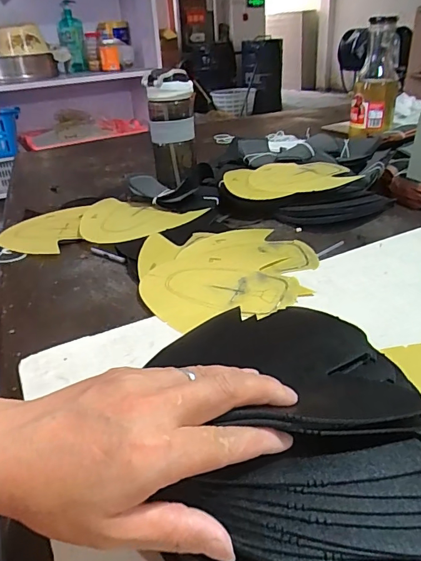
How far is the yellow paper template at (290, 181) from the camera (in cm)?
76.1
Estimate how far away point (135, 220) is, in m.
0.680
